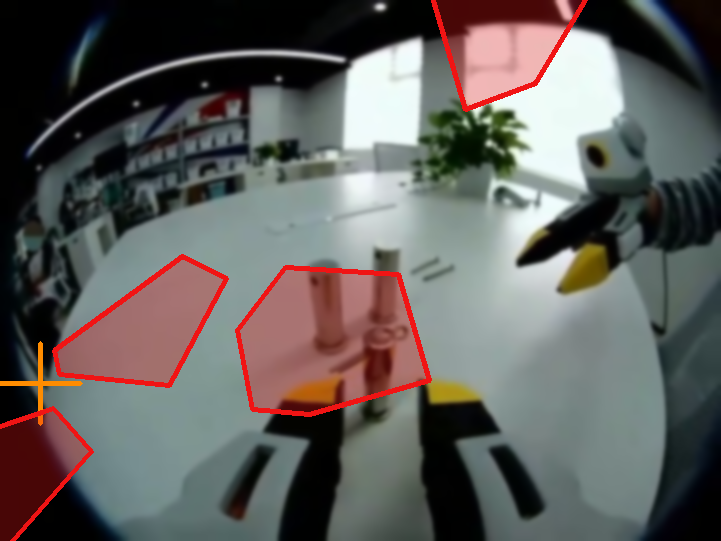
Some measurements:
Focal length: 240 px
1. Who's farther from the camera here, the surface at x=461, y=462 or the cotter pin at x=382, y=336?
The cotter pin at x=382, y=336.
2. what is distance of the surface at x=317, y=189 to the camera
74.1 cm.
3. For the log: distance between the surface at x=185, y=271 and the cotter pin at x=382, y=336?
31.4 cm.
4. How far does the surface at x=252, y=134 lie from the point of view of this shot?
397.5 cm.
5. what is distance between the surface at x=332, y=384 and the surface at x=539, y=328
19.4 cm.
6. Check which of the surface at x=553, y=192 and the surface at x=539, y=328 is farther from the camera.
The surface at x=553, y=192.
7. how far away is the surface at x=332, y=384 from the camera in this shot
9.6 cm.
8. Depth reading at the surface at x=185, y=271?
25.5 cm.
